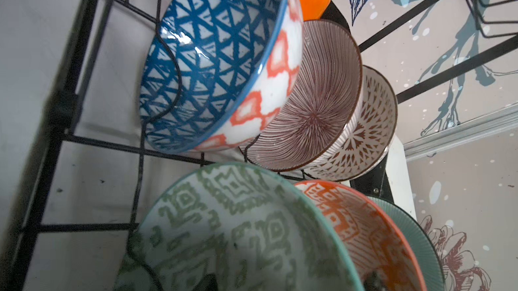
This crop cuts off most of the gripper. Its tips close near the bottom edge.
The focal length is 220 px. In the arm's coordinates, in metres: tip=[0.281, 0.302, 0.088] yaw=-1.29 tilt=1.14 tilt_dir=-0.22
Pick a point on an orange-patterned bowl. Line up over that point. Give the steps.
Orange-patterned bowl: pixel (401, 274)
Spot straight below the gripper: (199, 282)
Error right in the image ≈ 0.069 m
Error up in the image ≈ 0.003 m
Image right, in the arm's axes = (cos(yaw), sin(yaw)) = (cos(-1.29), sin(-1.29)) = (0.277, -0.961)
Image up, in the arm's axes = (-sin(yaw), cos(yaw)) = (0.961, 0.277)
Move = error right × image right + error up × image up = 0.069 × (0.277, -0.961) + 0.003 × (0.961, 0.277) = (0.022, -0.065) m
Goal = tip + move = (0.281, 0.302) + (0.022, -0.065) = (0.303, 0.237) m
Distance to move = √(0.022² + (-0.065)²) = 0.069 m
Already lined up (within 0.02 m)? 0.069 ≥ 0.02, so no
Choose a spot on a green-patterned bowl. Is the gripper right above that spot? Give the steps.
Green-patterned bowl: pixel (421, 246)
Spot straight below the gripper: (199, 282)
Error right in the image ≈ 0.132 m
Error up in the image ≈ 0.022 m
Image right, in the arm's axes = (cos(yaw), sin(yaw)) = (cos(-1.29), sin(-1.29)) = (0.277, -0.961)
Image up, in the arm's axes = (-sin(yaw), cos(yaw)) = (0.961, 0.277)
Move = error right × image right + error up × image up = 0.132 × (0.277, -0.961) + 0.022 × (0.961, 0.277) = (0.058, -0.121) m
Goal = tip + move = (0.281, 0.302) + (0.058, -0.121) = (0.339, 0.181) m
Distance to move = √(0.058² + (-0.121)²) = 0.134 m
Lined up (within 0.02 m)? 0.134 ≥ 0.02, so no
